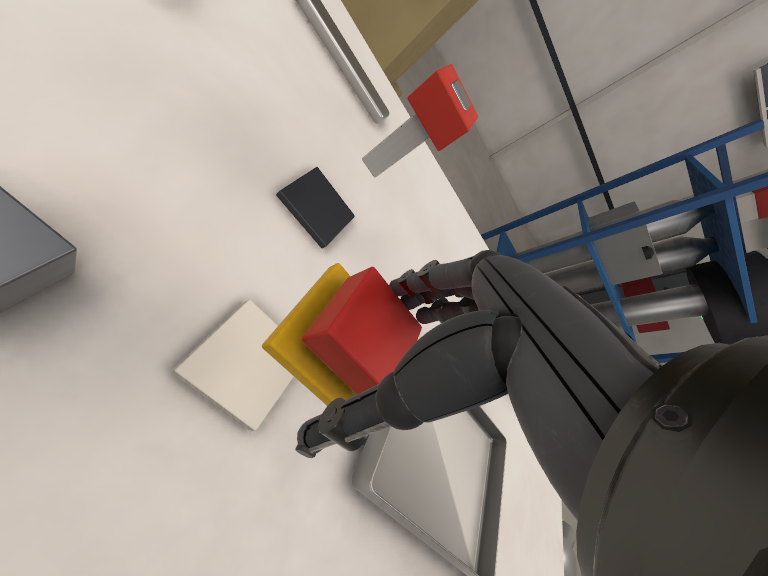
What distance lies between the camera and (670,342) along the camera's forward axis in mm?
4533

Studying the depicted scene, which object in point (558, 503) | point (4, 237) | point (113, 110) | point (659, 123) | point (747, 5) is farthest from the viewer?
point (659, 123)

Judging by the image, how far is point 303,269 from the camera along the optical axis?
0.37 meters

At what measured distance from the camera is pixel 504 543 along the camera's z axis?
0.52 m

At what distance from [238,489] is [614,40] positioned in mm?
5077

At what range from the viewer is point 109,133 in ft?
0.85

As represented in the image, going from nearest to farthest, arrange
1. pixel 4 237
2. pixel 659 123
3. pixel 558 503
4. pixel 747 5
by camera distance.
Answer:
1. pixel 4 237
2. pixel 558 503
3. pixel 747 5
4. pixel 659 123

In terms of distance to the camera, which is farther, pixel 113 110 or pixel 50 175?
pixel 113 110

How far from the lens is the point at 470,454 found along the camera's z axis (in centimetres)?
51.6

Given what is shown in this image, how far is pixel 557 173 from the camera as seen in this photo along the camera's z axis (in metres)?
4.33

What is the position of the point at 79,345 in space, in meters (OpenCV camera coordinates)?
(-0.222, 0.042, 0.210)

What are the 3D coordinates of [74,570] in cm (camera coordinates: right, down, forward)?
(-19.6, 17.9, 18.3)

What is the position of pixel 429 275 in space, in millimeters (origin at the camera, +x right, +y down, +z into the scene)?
(23, -6, 148)

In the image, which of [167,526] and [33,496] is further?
[167,526]

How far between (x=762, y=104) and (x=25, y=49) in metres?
5.37

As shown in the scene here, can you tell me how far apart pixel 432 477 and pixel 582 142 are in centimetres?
499.5

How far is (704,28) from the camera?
300.7 cm

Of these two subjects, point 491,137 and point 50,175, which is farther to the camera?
point 491,137

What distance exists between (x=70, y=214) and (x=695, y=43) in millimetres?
5247

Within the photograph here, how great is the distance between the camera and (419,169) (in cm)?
68.5

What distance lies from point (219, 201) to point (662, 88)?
5129 mm

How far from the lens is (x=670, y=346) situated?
449.0 cm

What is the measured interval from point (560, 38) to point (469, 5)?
2.53m
